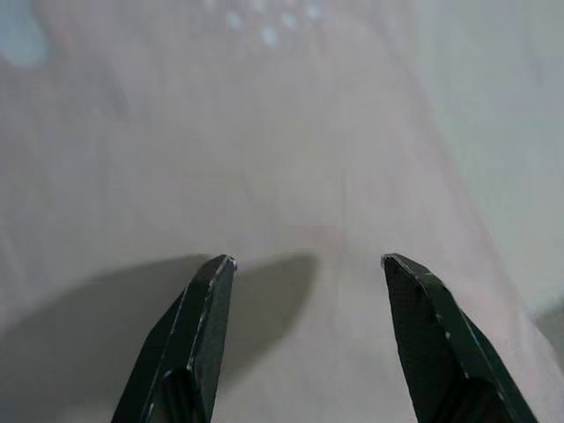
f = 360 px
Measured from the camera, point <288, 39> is 13.5 centimetres away.
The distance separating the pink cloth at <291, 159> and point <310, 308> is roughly 5.3 centimetres.
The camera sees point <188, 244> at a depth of 11.3 centimetres.
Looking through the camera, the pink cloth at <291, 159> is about 13.0 centimetres away.
